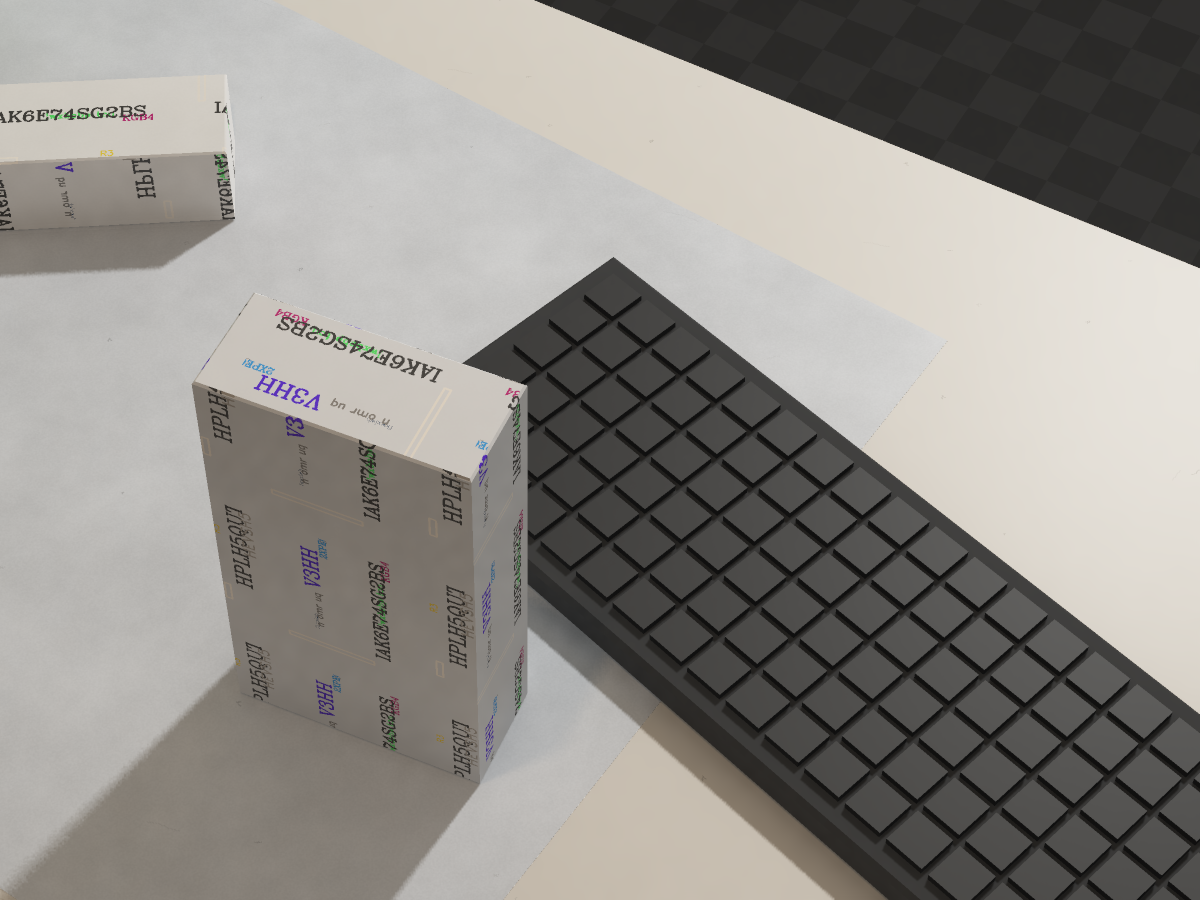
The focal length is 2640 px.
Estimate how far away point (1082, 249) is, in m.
1.084
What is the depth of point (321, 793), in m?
0.917
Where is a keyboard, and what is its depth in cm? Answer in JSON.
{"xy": [836, 622], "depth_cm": 94.5}
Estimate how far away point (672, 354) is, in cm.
102.2
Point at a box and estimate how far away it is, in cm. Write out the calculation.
Location: (370, 532)
Endpoints: (207, 483), (527, 592)
Size in the image = sqrt((527 - 207)^2 + (592 - 483)^2) = 338 px
Real size: about 11.5 cm
Distance = focal length * real size / size in the image = 2640 * 11.5 / 338 = 89.8 cm
